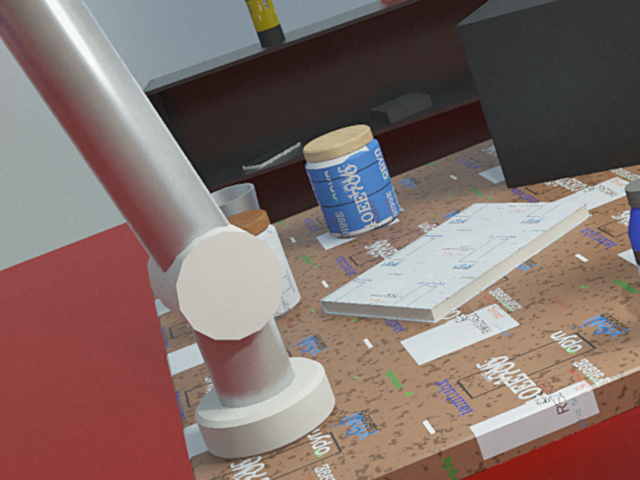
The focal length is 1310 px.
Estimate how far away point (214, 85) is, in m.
3.237
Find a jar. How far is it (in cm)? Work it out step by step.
Pixel: (351, 182)
Edges: (333, 132), (369, 233)
Size in the image = √((369 - 333)² + (233 - 132)²) = 107 px
Physical size ≈ 12.4 cm
Distance = focal length · physical size / size in the image = 1310 · 12.4 / 107 = 151.8 cm
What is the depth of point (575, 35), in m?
1.363
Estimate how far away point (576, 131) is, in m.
1.405
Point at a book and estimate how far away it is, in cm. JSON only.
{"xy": [455, 261], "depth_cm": 125.3}
